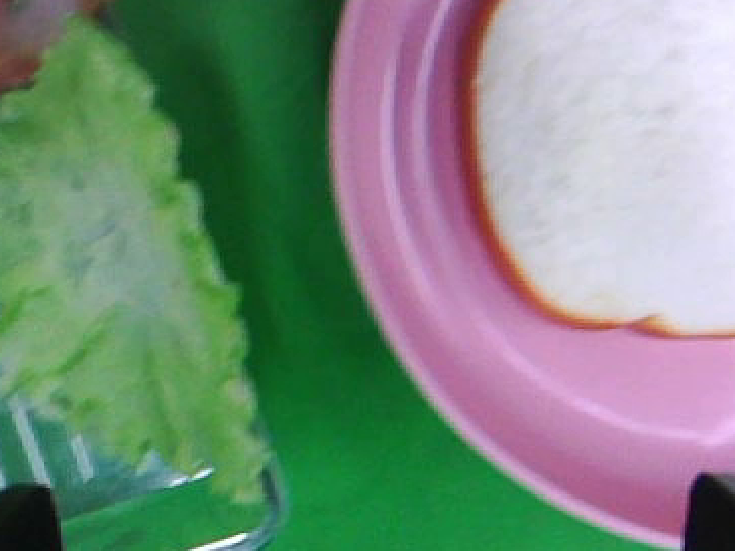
What's the spatial distance between the spot at [665, 277] and the spot at [445, 279], in mm? Tell me briefly.
=> Close to 53 mm.
Find the distance between the spot at [594, 63] and the camera. Answer in mm. Answer in a sentence.
=> I'd estimate 238 mm.
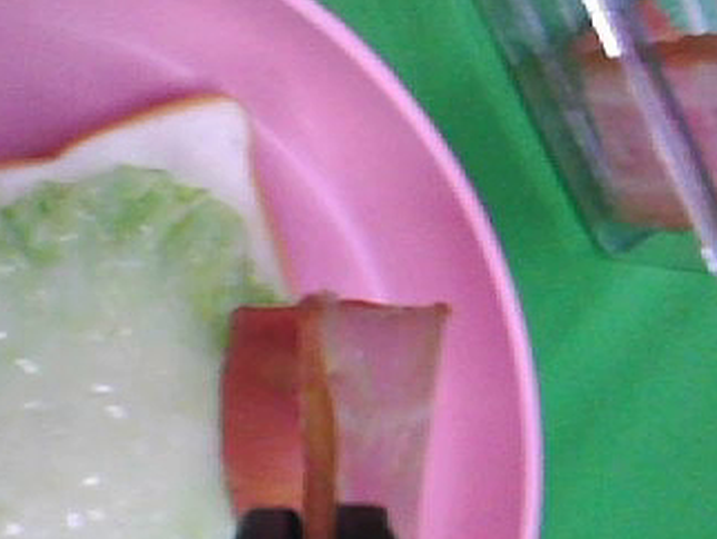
What's the spatial distance between the spot at [522, 210] and the spot at [657, 157], in mm? Tell me briefly.
=> Close to 41 mm.
Find the distance between the spot at [657, 157] and the camera. Answer in mm. Answer in a sentence.
=> I'd estimate 236 mm.
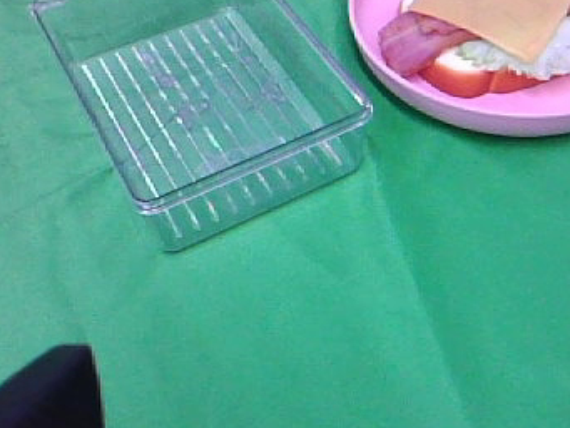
What's the spatial distance between the spot at [173, 413] and the spot at [408, 248], in mm? Tell me briefly.
=> Close to 144 mm.
Find the distance between the spot at [259, 281] and the camera. Answer in mm. Answer in a sentence.
=> I'd estimate 428 mm.
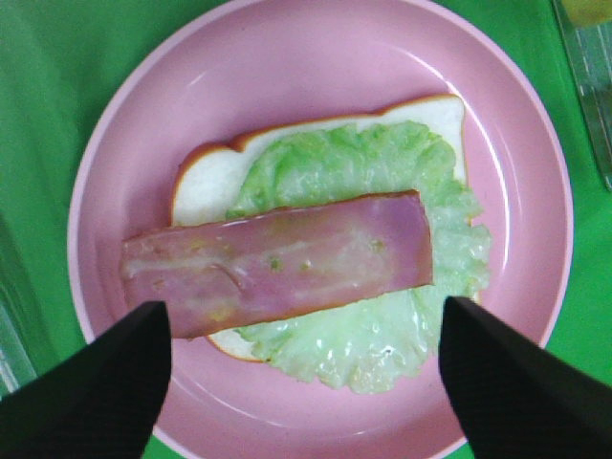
What's the spatial distance between the spot at [467, 103] and the spot at [288, 15], in mm? Tell me briefly.
=> Close to 88 mm.
Find the distance between the spot at [363, 361] and the camera. Answer in mm. Answer in a sentence.
=> I'd estimate 206 mm.
